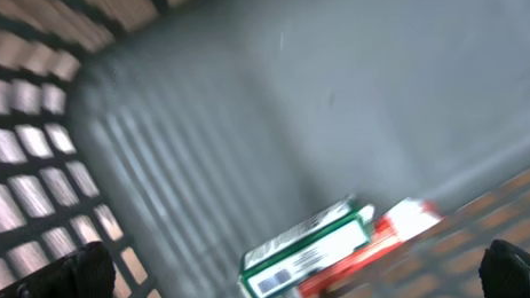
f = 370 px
Q: Is the green-and-white box at <327, 236> sitting left or right of the fingertips?
A: Right
Q: After a 3 in push forward along its pointing axis, is the end effector still shy of the green-and-white box at <327, 236>? Reply YES or NO.
A: YES
